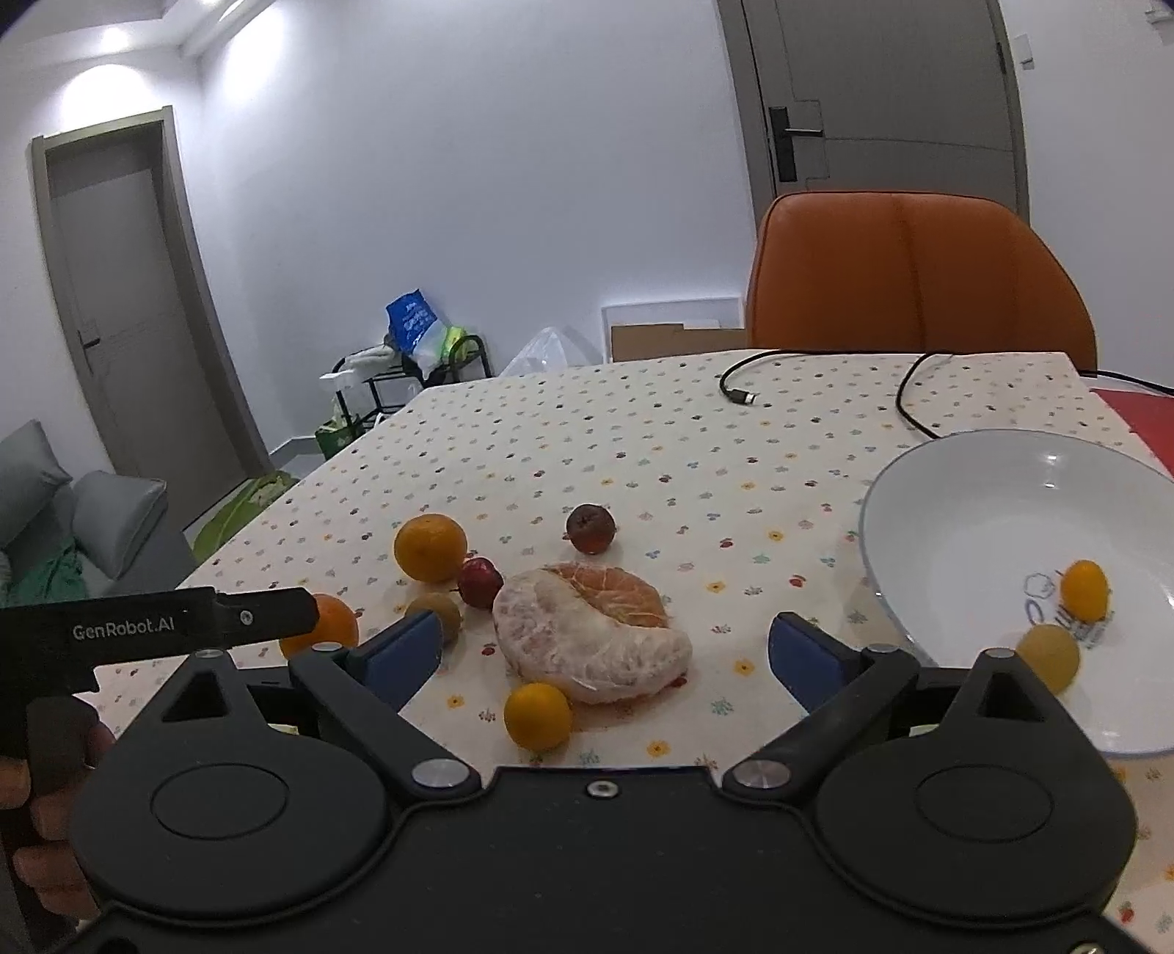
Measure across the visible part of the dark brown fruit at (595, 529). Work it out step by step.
True size ≈ 2.5 cm
Edges: (566, 529), (615, 529)
Size in the image = 615 - 566 = 49 px
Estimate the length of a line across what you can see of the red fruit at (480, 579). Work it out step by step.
True size ≈ 2.4 cm
Edges: (468, 604), (490, 560)
Size in the image = √((490 - 468)² + (604 - 560)²) = 49 px
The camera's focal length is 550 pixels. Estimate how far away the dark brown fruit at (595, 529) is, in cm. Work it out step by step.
Distance = focal length × true size / size in the image = 550 × 2.5 / 49 = 28.1 cm
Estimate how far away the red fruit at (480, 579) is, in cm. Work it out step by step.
Distance = focal length × true size / size in the image = 550 × 2.4 / 49 = 26.9 cm
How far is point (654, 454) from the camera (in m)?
0.366
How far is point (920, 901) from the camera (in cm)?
3.2
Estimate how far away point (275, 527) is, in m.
0.378
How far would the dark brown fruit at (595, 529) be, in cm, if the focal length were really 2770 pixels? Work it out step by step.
Distance = focal length × true size / size in the image = 2770 × 2.5 / 49 = 141.3 cm
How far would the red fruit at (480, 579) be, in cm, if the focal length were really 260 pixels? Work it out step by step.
Distance = focal length × true size / size in the image = 260 × 2.4 / 49 = 12.7 cm
